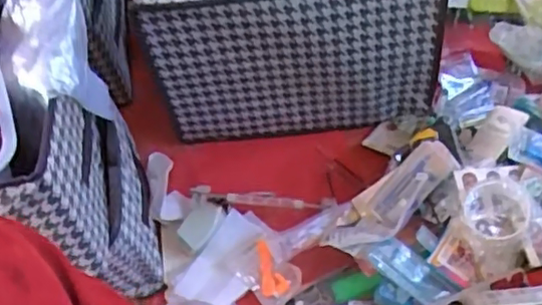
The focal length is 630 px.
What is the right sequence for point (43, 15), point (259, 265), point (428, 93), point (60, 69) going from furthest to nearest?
point (428, 93), point (259, 265), point (43, 15), point (60, 69)

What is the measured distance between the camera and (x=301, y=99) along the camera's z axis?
953 millimetres

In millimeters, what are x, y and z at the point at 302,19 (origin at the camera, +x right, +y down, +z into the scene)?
(43, -168, 831)

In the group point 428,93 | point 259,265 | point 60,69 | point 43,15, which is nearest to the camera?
point 60,69

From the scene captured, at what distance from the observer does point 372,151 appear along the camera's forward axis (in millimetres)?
972

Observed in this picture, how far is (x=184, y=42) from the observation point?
86.3 centimetres

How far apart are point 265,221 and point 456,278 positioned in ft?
0.999

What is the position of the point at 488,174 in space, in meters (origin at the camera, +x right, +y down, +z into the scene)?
(0.295, 0.030, 0.833)

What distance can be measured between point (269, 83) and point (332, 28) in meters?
0.129

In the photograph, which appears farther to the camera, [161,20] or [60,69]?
[161,20]

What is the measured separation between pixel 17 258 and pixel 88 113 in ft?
1.964

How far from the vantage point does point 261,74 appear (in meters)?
0.910

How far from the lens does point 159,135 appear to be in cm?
107.0

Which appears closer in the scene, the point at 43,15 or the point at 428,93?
the point at 43,15

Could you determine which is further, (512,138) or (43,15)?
(512,138)

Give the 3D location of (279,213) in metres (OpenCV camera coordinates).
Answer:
(0.014, 0.091, 0.926)

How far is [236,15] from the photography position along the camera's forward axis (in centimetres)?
82.8

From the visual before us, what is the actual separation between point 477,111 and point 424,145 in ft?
0.569

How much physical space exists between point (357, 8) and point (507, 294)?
40.6cm

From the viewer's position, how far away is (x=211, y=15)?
830mm

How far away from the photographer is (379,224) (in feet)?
2.772

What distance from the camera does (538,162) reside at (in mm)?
837

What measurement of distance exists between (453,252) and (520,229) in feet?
0.290
